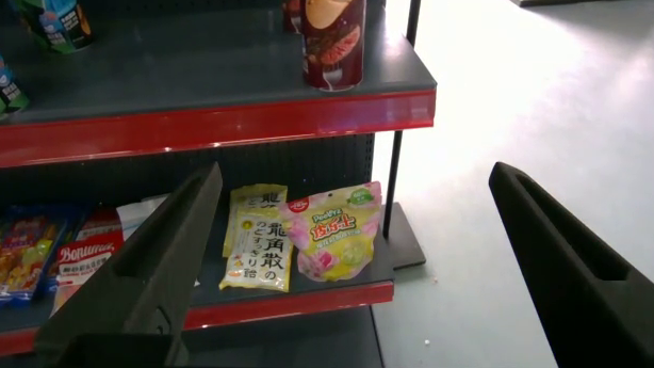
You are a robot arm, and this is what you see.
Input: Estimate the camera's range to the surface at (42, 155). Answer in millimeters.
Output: The camera is 356 mm from the surface at (42, 155).
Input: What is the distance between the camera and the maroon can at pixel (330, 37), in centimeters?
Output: It's roughly 33 cm from the lens.
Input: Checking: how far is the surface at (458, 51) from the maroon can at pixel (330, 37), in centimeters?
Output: ~217 cm
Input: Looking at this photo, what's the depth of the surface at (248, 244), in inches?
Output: It's roughly 28 in from the lens.
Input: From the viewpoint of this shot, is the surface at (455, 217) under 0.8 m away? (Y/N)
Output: N
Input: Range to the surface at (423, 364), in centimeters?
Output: I'd estimate 103 cm.
